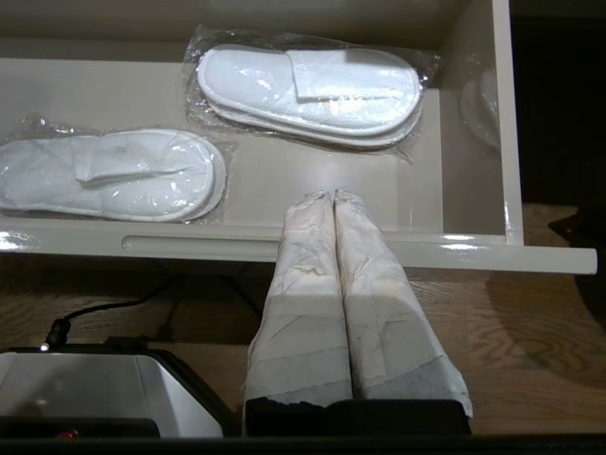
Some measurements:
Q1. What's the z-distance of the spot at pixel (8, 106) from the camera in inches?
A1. 20.2

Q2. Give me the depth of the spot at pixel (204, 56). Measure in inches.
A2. 19.5

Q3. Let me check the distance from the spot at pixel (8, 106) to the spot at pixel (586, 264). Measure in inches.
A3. 25.3

